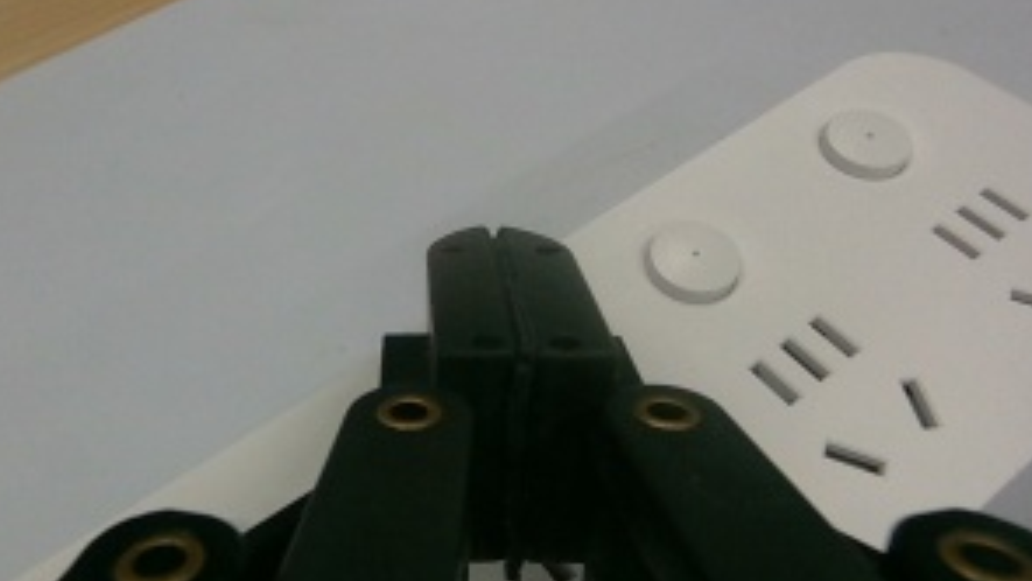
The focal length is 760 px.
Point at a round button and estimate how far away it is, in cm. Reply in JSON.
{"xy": [865, 141], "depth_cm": 13.1}
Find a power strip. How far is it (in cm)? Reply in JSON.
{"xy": [890, 271], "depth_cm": 11.9}
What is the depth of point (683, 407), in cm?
7.7
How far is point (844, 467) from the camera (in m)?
0.10
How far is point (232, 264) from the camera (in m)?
0.17
